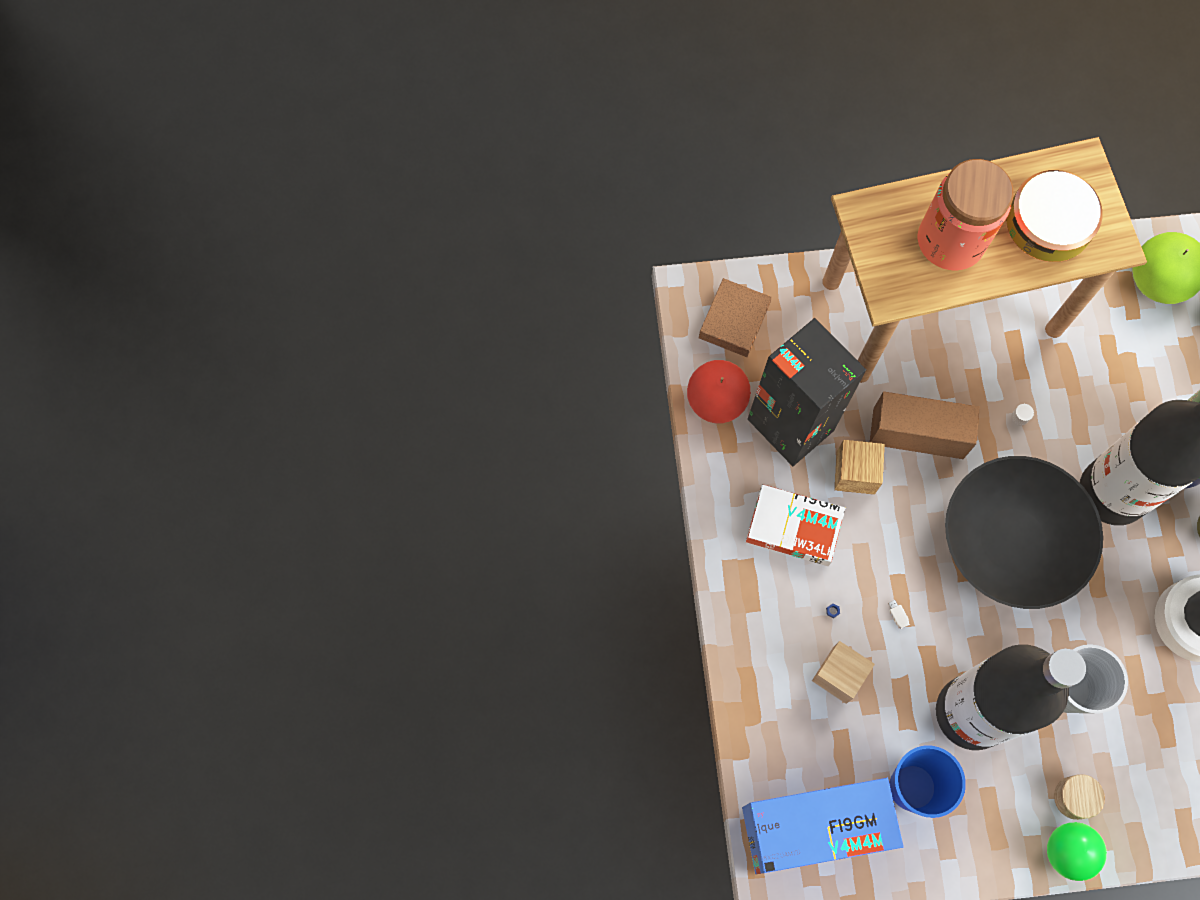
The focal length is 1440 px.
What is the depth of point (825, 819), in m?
1.357
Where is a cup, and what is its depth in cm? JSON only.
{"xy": [928, 782], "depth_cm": 143.8}
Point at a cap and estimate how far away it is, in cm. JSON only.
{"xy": [1022, 414], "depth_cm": 154.1}
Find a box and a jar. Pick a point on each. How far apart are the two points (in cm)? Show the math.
Box: at (822, 826), depth ≈ 135.5 cm
Jar: at (965, 214), depth ≈ 129.5 cm
Gap across the image ≈ 57.7 cm
Depth gap = 135.5 − 129.5 = 6.0 cm
Straight-line distance = √(gap across the image² + depth gap²) = √(57.7² + 6.0²) = 58.0 cm
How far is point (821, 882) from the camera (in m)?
1.413
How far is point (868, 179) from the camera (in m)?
2.341
